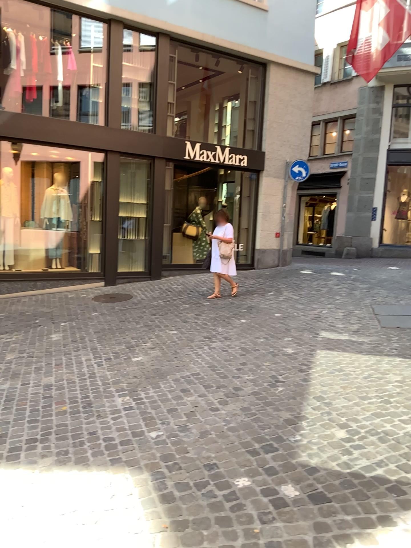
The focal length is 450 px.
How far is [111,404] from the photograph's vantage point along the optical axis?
3.62 meters

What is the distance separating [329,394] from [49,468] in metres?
2.13

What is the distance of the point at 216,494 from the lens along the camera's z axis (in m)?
2.41

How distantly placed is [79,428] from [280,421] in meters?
1.42

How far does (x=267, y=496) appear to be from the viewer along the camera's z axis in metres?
2.37

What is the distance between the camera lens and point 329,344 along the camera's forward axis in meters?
4.94

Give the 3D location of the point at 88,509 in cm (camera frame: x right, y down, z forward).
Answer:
(-61, 121, 233)

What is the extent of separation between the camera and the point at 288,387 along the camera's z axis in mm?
3807

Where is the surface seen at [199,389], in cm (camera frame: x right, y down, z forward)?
(-6, 100, 388)

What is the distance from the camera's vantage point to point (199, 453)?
282cm

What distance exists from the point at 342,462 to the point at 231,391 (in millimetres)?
1291

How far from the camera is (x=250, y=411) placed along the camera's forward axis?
339 cm

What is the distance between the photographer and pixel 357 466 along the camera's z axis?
2.59 m

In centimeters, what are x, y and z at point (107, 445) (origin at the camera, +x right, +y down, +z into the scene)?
(-65, 113, 297)

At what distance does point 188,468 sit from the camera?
2.67 meters
